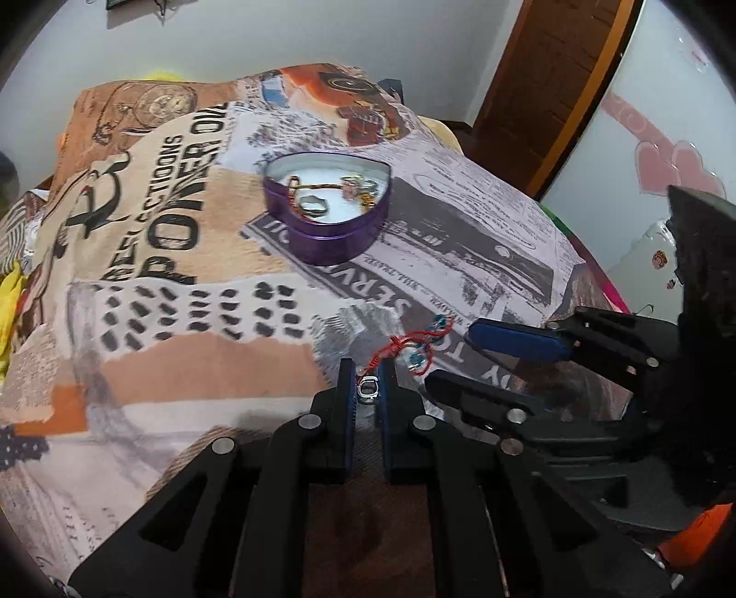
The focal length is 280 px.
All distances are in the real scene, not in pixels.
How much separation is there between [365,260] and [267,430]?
126 mm

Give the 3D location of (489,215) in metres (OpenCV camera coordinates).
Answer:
(0.114, -0.076, 0.243)

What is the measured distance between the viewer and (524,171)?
62.70 inches

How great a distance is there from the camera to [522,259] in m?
0.210

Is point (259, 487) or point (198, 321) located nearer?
point (259, 487)

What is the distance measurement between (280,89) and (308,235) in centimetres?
56.3

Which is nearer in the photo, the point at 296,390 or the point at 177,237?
the point at 296,390

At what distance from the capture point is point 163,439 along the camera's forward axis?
0.075 meters

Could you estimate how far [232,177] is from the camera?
0.198m

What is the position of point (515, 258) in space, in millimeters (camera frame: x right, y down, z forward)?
(121, -31, 210)

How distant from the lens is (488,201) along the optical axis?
257mm

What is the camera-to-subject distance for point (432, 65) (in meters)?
1.303

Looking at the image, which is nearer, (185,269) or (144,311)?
(144,311)

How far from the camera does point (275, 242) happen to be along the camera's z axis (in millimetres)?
189

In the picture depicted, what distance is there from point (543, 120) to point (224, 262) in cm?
198.3

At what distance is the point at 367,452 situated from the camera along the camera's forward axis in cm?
11.0

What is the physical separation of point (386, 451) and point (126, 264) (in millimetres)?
185
